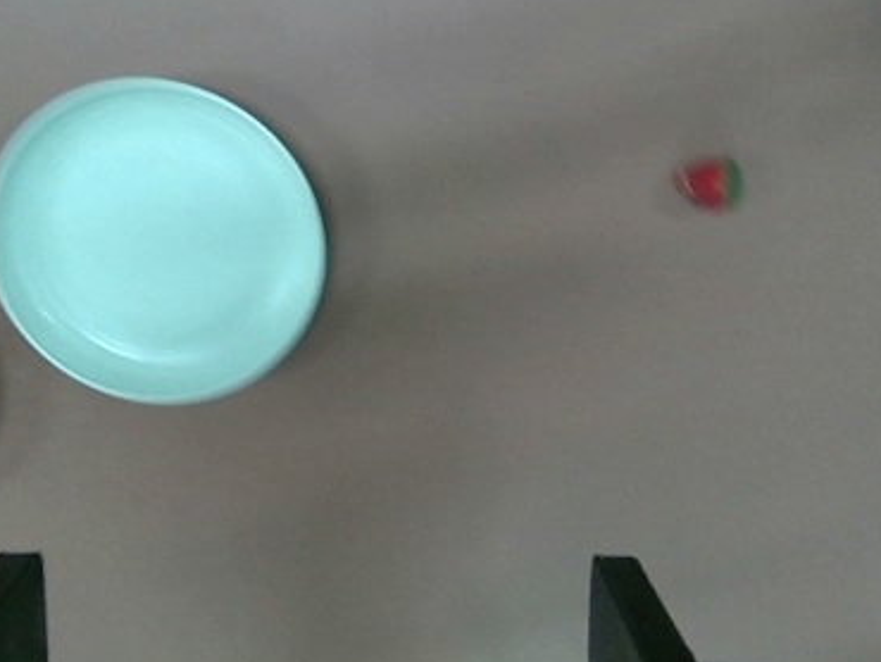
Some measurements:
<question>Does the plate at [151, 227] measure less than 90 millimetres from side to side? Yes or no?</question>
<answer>No</answer>
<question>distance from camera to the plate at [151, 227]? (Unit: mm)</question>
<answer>Approx. 558 millimetres</answer>
